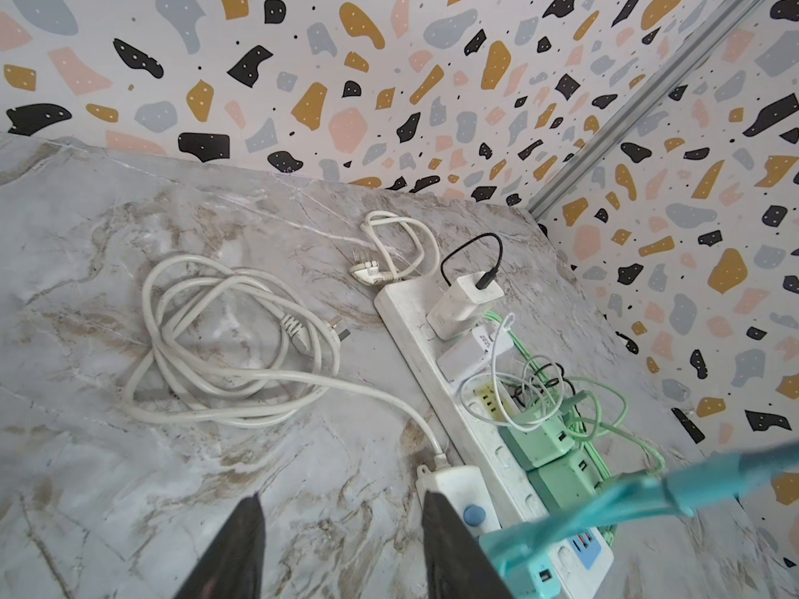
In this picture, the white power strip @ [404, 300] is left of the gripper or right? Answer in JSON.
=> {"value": "right"}
